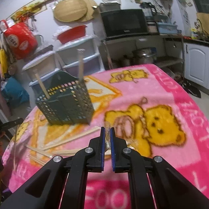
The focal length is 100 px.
<question>Estimate how far from the lens the microwave at 124,21 is.</question>
<answer>63.8 centimeters</answer>
<question>Does the gap between the lens and the pink cartoon blanket at 182,112 exceed 40 centimeters? (yes/no)</question>
<answer>no</answer>
<question>farther from camera: pixel 164,35 or pixel 66,113?</question>
<answer>pixel 164,35</answer>
<question>Is pixel 80,46 or is pixel 114,144 the farther one from the camera?</question>
<answer>pixel 80,46</answer>
<question>depth of pixel 165,70</question>
<answer>108.6 centimeters</answer>
